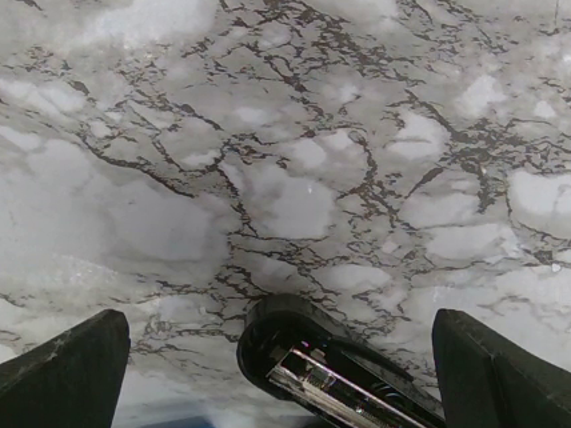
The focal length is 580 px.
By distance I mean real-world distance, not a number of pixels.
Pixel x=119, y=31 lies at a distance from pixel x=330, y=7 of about 6 centimeters.
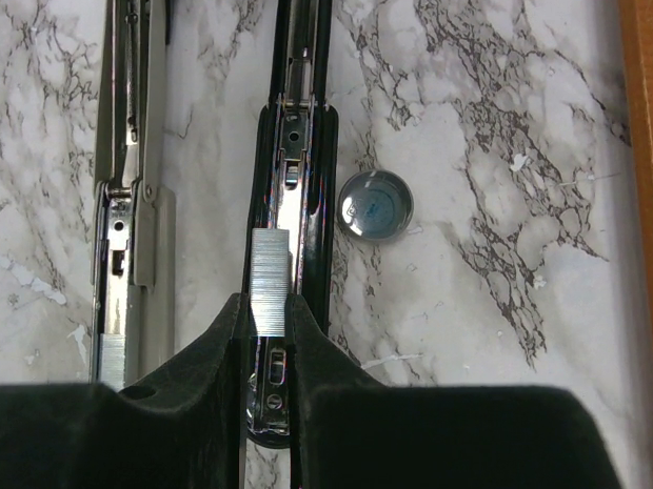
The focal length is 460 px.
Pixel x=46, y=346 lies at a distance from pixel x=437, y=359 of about 19 centimeters.
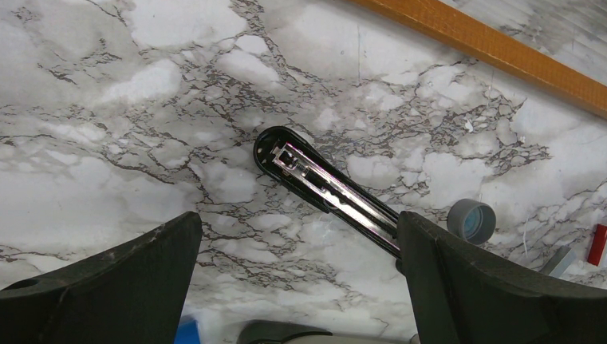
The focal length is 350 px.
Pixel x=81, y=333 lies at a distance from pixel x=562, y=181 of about 35 centimeters.
